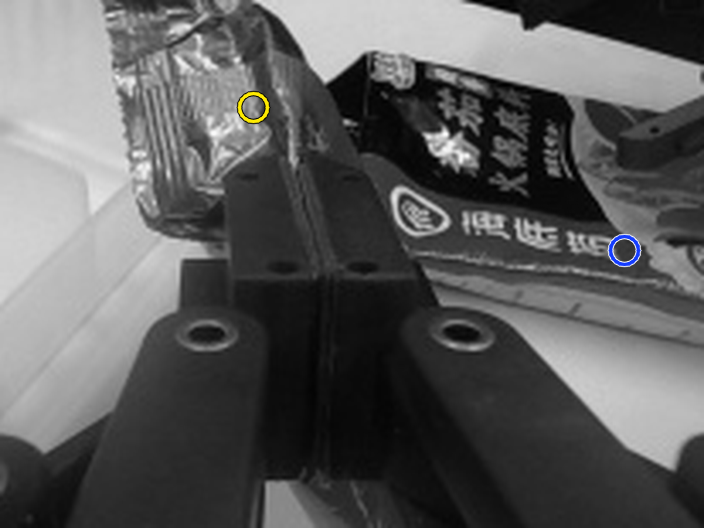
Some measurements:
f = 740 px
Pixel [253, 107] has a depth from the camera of 13 cm.
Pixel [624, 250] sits 30 cm from the camera.
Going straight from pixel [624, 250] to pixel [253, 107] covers 21 cm.
